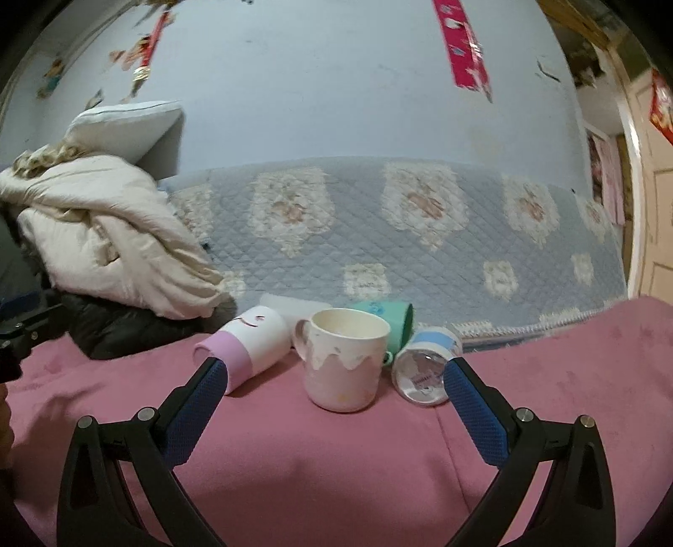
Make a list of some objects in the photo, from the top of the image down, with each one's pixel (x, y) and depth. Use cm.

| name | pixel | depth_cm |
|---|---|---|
| blue quilted floral mat | [478, 251] | 48.5 |
| green mug | [399, 315] | 34.2 |
| pink and white cup | [248, 345] | 26.3 |
| white mug | [343, 351] | 22.4 |

